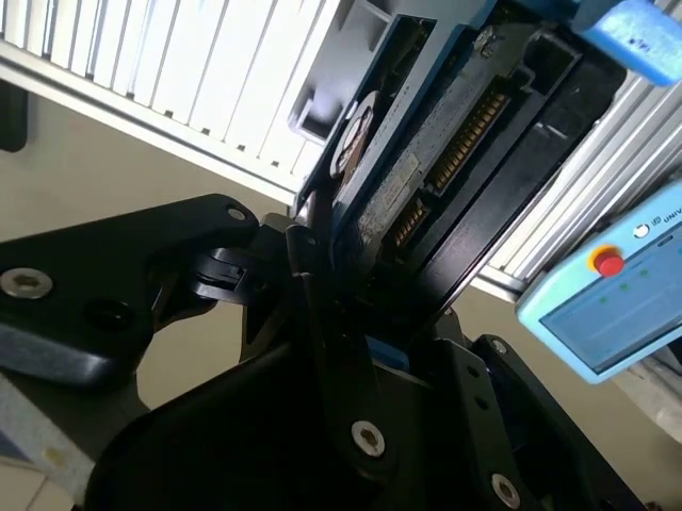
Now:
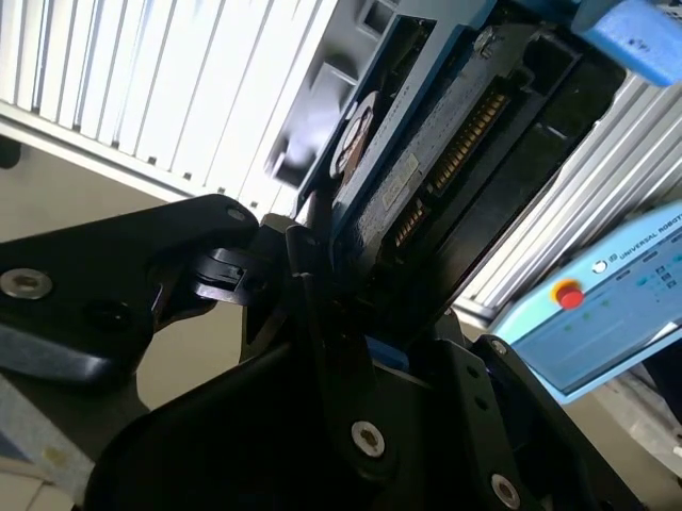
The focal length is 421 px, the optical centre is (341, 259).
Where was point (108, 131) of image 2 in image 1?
[122, 83]
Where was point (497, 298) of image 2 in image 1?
[528, 268]
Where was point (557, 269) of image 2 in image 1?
[595, 235]
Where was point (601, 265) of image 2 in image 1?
[643, 229]
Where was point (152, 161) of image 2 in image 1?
[169, 114]
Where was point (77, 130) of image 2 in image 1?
[90, 79]
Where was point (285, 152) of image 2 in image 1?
[311, 101]
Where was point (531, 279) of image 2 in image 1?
[564, 248]
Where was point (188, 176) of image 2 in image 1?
[206, 131]
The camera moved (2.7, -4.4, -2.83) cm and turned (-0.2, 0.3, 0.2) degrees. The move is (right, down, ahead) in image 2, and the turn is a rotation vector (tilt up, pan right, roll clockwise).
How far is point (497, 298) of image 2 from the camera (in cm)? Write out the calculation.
Same point in image 1: (528, 268)
Lens distortion: small
With the camera's turn undone = (528, 268) rotated by (0.2, -0.3, -0.2) degrees = (525, 266)
Shift in y = 266 − 298 = -32 px
Pixels from centre = 266 − 259 = 7 px
Depth = (focal length × move down − pixels from centre × move ahead) / shift = (421 × (-4.4) − 7 × (-2.83)) / (-32) = (-1852.4 − (-19.81)) / (-32) = -1832.59 / (-32) = 57.3 cm
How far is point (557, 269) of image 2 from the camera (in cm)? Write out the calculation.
Same point in image 1: (595, 235)
Lens distortion: small
With the camera's turn undone = (595, 235) rotated by (0.2, -0.3, -0.2) degrees = (592, 233)
Shift in y = 233 − 269 = -36 px
Pixels from centre = 233 − 259 = -26 px
Depth = (focal length × move down − pixels from centre × move ahead) / shift = (421 × (-4.4) − (-26) × (-2.83)) / (-36) = (-1852.4 − 73.58) / (-36) = -1925.98 / (-36) = 53.5 cm
